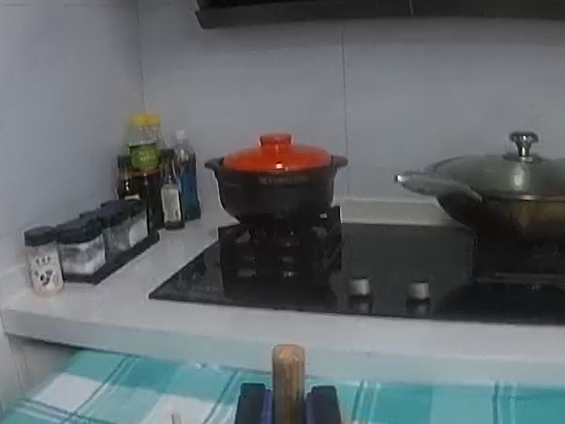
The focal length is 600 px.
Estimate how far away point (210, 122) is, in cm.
129.4
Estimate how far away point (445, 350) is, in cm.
70.3
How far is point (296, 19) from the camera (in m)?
1.151
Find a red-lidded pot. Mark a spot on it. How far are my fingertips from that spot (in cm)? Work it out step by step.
Where the fingertips would meet: pixel (288, 407), depth ~ 12.9 cm
Red-lidded pot: pixel (281, 179), depth ~ 93.3 cm
Forward = object depth - fingertip depth = 93.3 - 12.9 = 80.4 cm
Right of the fingertips ~ -0.4 cm
Down from the fingertips ~ -13.8 cm
Total distance = sqrt(forward**2 + right**2 + down**2) = sqrt(80.4**2 + (-0.4)**2 + (-13.8)**2) = 81.6 cm
